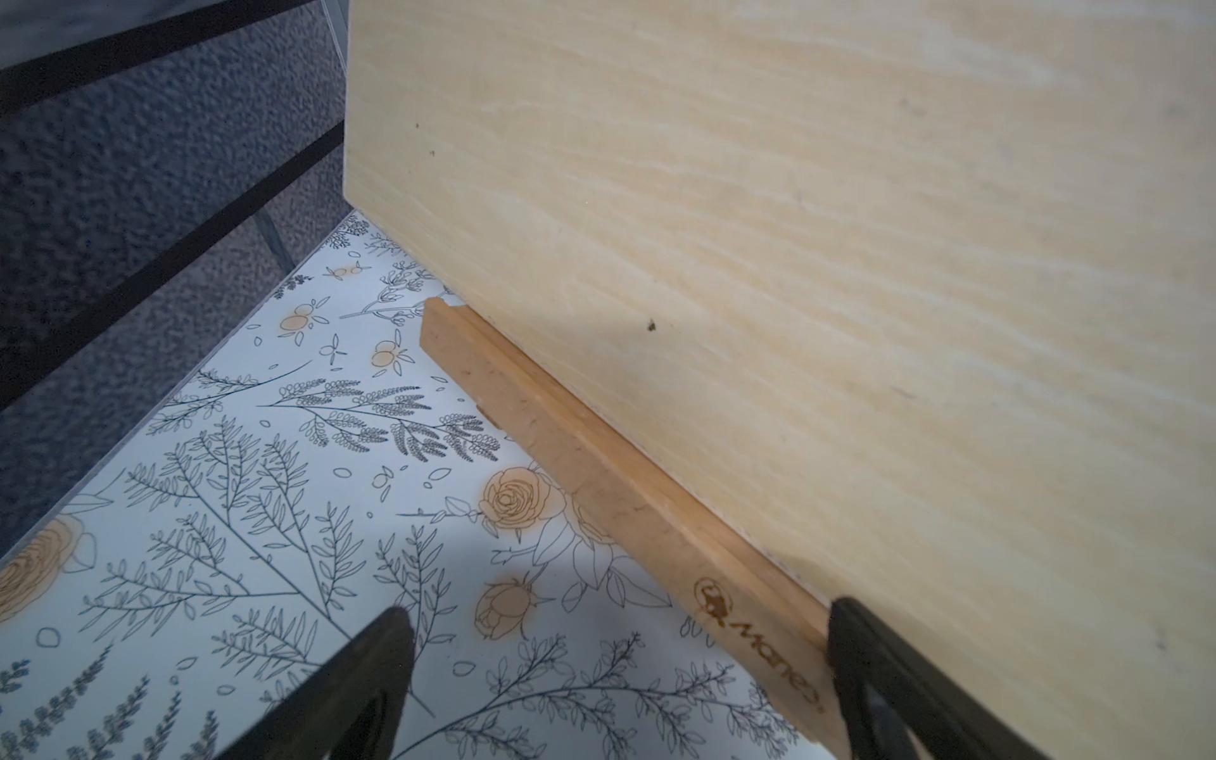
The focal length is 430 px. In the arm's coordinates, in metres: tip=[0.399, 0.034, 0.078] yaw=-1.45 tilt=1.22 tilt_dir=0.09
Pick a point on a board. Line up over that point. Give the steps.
Board: at (842, 235)
Going straight down, the gripper lands at: (601, 679)
Error right in the image ≈ 0.043 m
Error up in the image ≈ 0.053 m
Image right, in the arm's axes = (cos(yaw), sin(yaw)) = (cos(-1.45), sin(-1.45)) = (0.121, -0.993)
Image up, in the arm's axes = (-sin(yaw), cos(yaw)) = (0.993, 0.121)
Move = error right * image right + error up * image up = 0.043 * (0.121, -0.993) + 0.053 * (0.993, 0.121) = (0.058, -0.036) m
Target = tip + move = (0.399, 0.034) + (0.058, -0.036) = (0.457, -0.002) m
Distance to move = sqrt(0.058^2 + (-0.036)^2) = 0.068 m
Lined up to begin with (within 0.02 m)? 0.068 >= 0.02, so no
